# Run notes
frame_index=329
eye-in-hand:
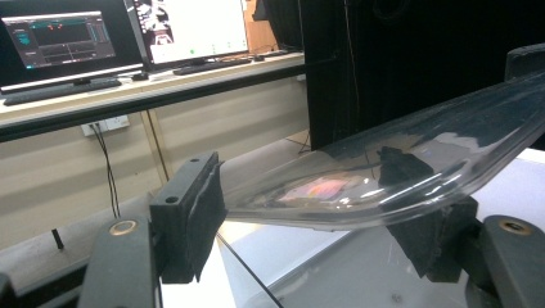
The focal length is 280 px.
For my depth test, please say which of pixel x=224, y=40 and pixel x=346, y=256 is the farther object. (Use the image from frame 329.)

pixel x=224, y=40

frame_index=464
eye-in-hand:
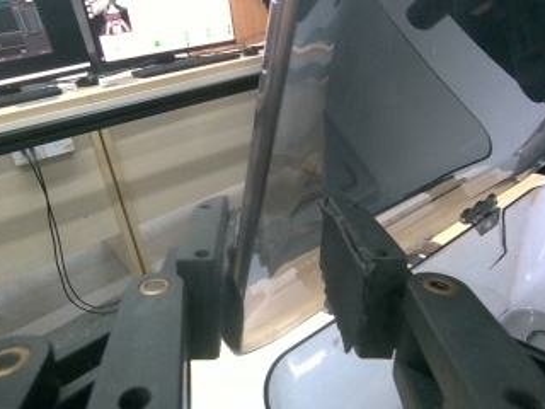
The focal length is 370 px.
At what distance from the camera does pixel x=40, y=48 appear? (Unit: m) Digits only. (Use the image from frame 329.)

1.24

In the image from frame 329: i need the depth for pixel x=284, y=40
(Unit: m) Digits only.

1.89

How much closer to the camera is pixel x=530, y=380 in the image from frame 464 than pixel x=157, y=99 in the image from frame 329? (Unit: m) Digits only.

0.87

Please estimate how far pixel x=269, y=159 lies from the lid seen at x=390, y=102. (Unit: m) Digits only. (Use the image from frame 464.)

0.06

